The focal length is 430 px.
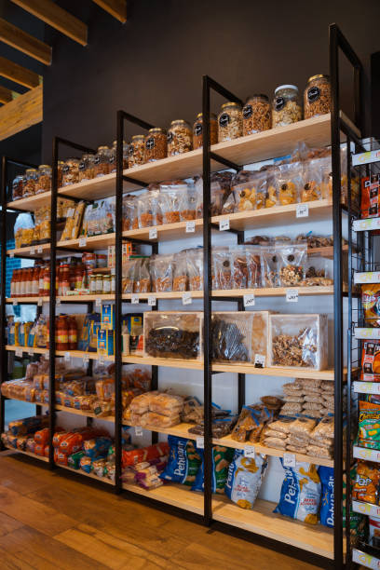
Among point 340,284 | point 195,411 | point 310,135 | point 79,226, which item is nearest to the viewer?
point 340,284

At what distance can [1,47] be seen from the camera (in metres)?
4.87

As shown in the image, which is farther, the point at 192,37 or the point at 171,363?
the point at 192,37

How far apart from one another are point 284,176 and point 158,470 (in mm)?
2048

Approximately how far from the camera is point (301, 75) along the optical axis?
8.54 ft

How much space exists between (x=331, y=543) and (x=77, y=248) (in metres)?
2.73

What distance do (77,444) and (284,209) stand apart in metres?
2.33

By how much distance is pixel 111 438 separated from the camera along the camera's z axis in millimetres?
3379

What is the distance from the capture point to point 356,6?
2371mm

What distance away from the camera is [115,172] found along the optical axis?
3143 millimetres

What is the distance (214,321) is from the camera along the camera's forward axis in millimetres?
2576

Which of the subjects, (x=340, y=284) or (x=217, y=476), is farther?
(x=217, y=476)

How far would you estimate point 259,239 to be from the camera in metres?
2.51

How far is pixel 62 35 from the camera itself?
416 cm

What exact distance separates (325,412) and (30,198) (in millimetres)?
2959

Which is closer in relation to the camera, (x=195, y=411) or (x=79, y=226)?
(x=195, y=411)

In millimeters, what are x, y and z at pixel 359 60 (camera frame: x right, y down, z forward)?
(897, -1194, 2291)

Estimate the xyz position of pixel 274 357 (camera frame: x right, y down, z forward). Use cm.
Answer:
(45, 38, 230)

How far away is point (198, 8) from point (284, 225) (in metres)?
1.78

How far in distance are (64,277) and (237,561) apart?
7.63ft

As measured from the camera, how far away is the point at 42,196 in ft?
12.0

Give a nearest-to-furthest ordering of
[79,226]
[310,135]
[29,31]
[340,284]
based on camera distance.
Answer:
[340,284] → [310,135] → [79,226] → [29,31]

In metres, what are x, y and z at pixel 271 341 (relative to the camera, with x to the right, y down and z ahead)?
(0.44, 0.30, 2.31)
